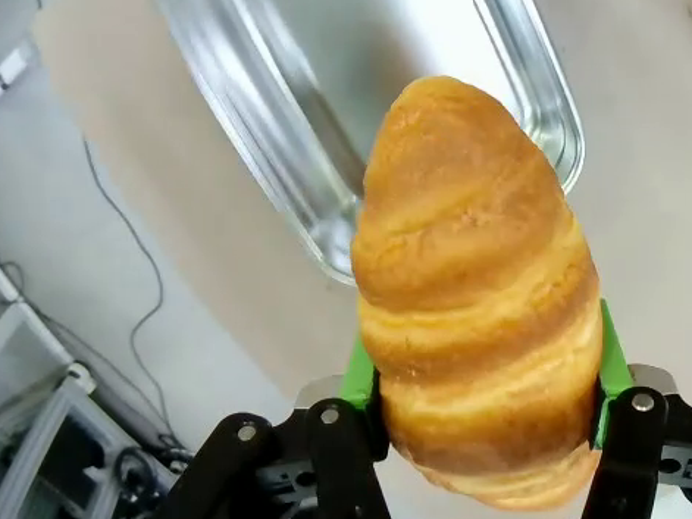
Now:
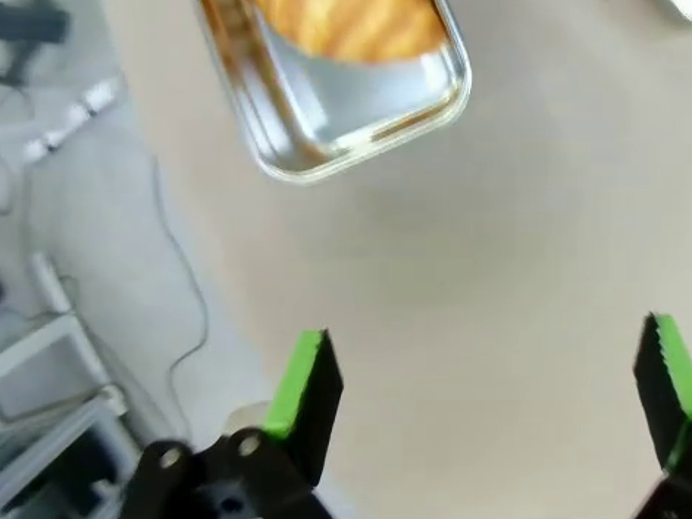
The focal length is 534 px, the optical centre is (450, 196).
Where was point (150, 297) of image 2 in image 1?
[99, 268]
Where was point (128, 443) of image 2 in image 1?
[105, 419]
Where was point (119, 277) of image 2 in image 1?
[63, 252]
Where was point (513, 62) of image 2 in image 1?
[592, 92]
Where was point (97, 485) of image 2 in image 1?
[89, 470]
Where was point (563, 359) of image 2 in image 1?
hidden
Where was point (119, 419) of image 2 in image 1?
[90, 396]
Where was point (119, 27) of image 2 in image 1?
[63, 71]
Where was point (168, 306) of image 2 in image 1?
[118, 274]
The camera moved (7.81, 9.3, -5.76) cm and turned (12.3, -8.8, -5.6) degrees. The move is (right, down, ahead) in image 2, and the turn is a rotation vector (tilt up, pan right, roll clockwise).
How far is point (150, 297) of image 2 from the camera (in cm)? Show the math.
Match in image 1: (99, 268)
Lens distortion: too large to triangulate
Depth ≈ 139.0 cm
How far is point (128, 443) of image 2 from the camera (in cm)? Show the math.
Match in image 1: (105, 419)
Lens distortion: too large to triangulate
Depth ≈ 137.9 cm
